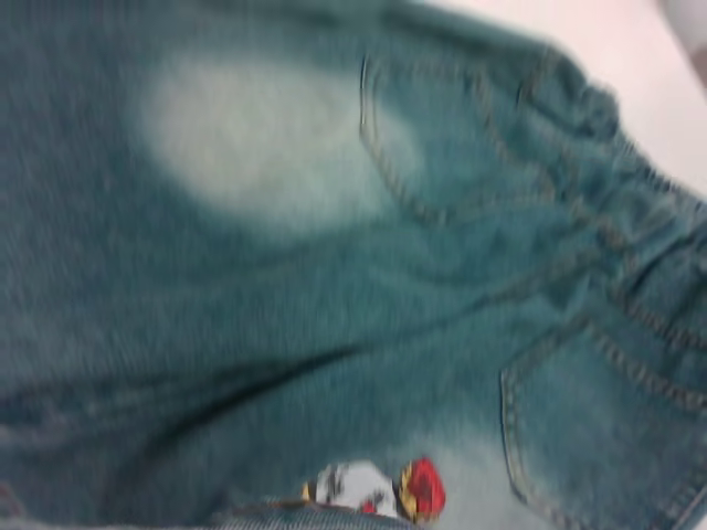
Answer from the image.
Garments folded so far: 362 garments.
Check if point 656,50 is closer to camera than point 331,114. No
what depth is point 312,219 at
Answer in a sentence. Relative to the camera, point 312,219 sits at a depth of 32.5 centimeters.
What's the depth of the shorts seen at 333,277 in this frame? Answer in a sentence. From where the picture was taken, the shorts seen at 333,277 is about 28.1 centimeters away.
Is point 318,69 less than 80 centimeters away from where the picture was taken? Yes
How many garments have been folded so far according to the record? 362 garments
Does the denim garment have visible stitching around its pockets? Yes, lines of stitching are visible around the pockets.
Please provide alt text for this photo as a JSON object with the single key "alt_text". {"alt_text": "A slightly blurry close-up of a faded blue denim garment with stitched pockets and a gathered waistband, lying on a pale surface."}
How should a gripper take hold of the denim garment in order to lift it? It should pinch a raised fold of the fabric or the gathered waistband firmly, then lift slowly so that the cloth does not slip.
